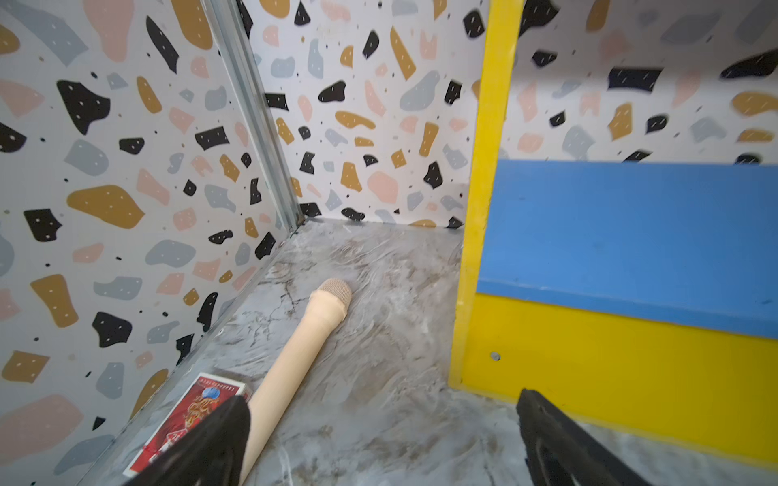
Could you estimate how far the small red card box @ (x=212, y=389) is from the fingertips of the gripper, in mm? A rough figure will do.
About 262 mm
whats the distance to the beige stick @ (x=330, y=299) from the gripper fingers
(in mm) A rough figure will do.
About 231 mm
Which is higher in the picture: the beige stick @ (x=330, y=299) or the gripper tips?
The beige stick @ (x=330, y=299)
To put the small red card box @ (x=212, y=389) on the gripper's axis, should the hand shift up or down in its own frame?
Down
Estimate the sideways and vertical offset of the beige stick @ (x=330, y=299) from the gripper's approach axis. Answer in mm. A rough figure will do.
58 mm to the left, 96 mm down
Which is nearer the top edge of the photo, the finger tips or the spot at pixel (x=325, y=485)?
The finger tips
